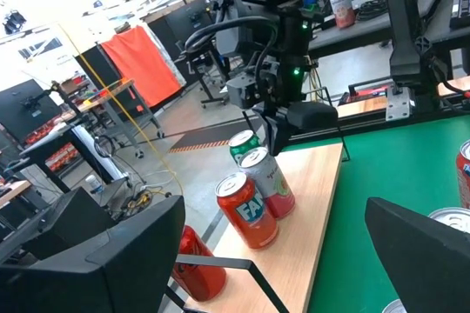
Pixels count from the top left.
Is the green can near (243, 143) leftwards compared to the claw? Answer: Yes
Would the gripper have to move left or right to meet the red can near (200, 279)? Tell me briefly. Answer: Should be left.
Looking down the gripper's axis, how far ahead of the tips is the pink-and-white can near (258, 164) in cm? No need to be exact. Tell me briefly. Answer: 33 cm more.
